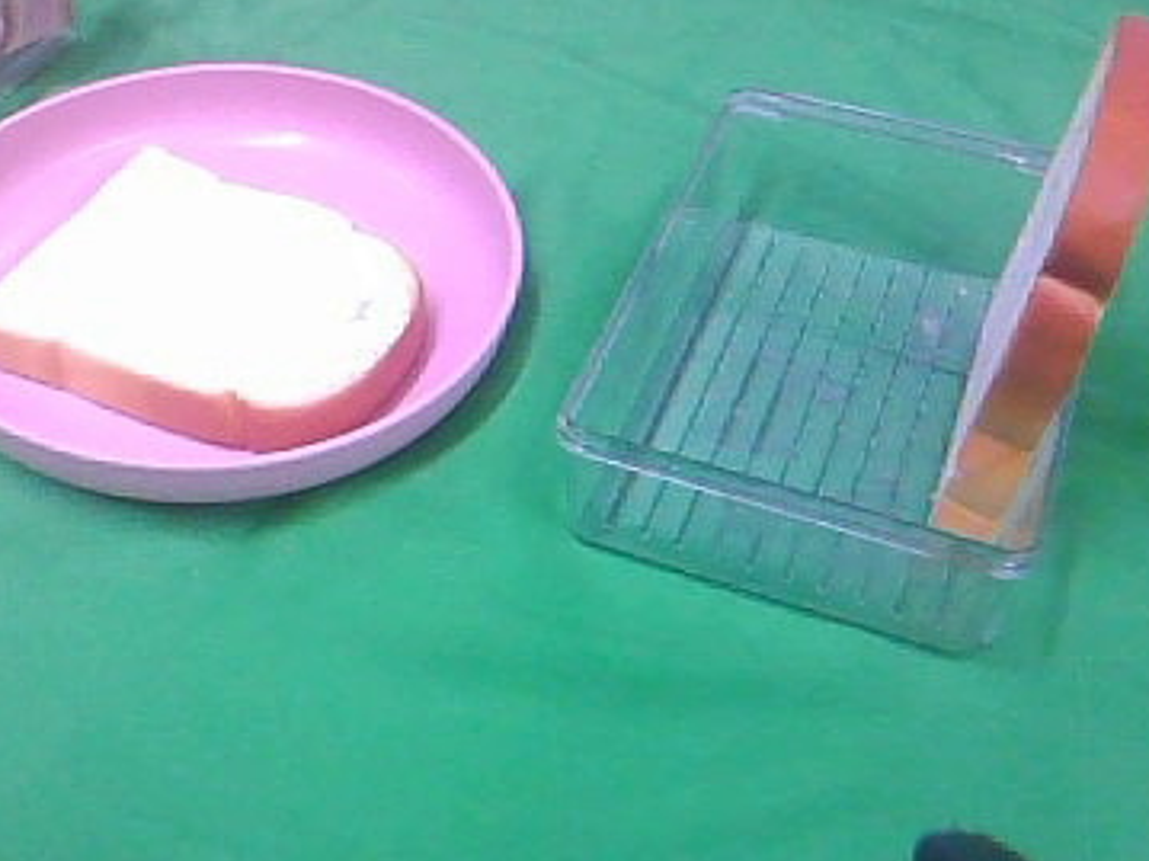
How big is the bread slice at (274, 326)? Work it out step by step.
Physical size ≈ 12.9 cm
Opposite edges: (39, 245), (408, 373)
Size in pixels = sqrt((408 - 39)^2 + (373 - 245)^2) = 391 px
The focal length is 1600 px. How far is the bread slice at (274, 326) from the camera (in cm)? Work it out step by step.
Distance from the camera = focal length * physical size / size in pixels = 1600 * 12.9 / 391 = 52.8 cm
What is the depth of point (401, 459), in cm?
49.7
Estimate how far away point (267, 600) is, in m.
0.460
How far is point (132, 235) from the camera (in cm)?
52.6
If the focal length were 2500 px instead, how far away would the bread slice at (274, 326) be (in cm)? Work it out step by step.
Distance from the camera = focal length * physical size / size in pixels = 2500 * 12.9 / 391 = 82.5 cm
